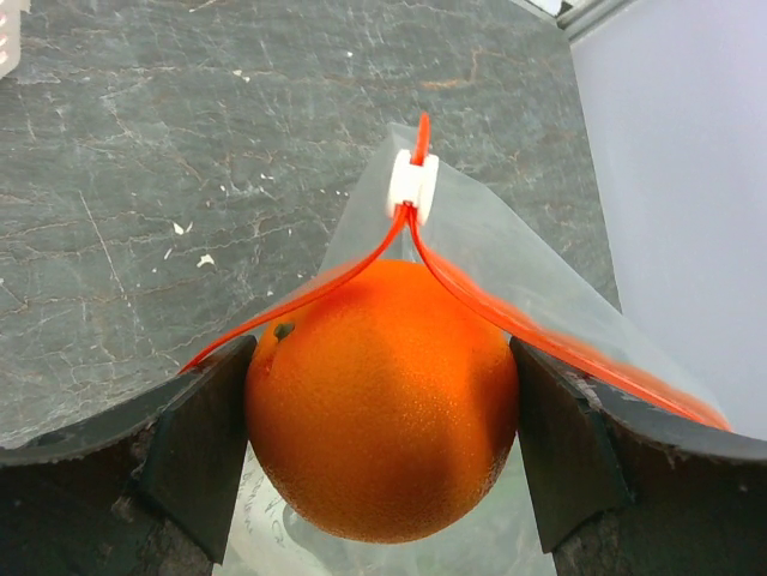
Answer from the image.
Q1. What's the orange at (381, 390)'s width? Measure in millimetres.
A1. 74 millimetres

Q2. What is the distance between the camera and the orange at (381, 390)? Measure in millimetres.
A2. 111 millimetres

